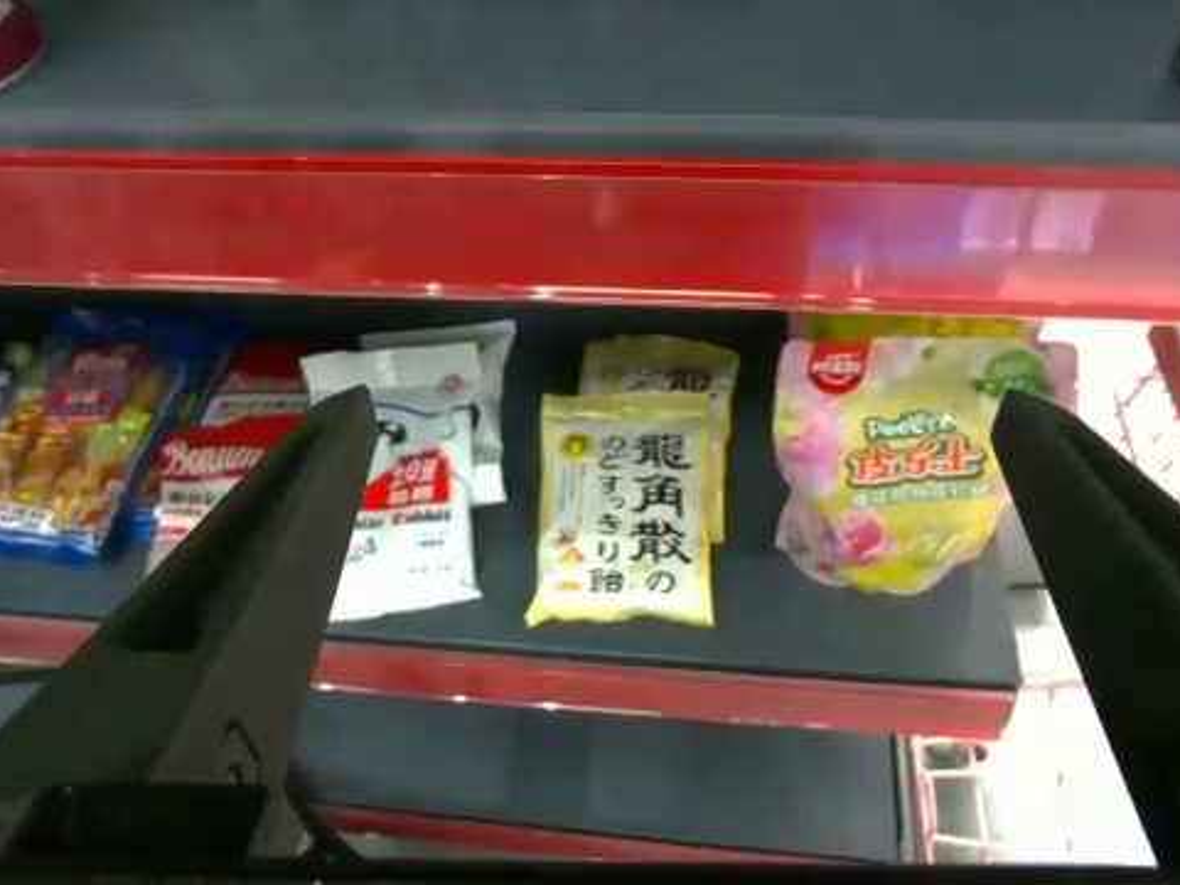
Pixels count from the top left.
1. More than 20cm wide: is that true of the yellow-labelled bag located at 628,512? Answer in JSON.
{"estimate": false}
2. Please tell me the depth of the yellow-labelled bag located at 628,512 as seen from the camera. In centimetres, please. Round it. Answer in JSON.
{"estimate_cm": 60}
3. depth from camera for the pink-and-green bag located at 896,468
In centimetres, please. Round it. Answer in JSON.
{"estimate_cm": 50}
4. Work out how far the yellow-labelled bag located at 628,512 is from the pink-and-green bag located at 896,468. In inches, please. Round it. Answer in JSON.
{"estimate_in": 8}
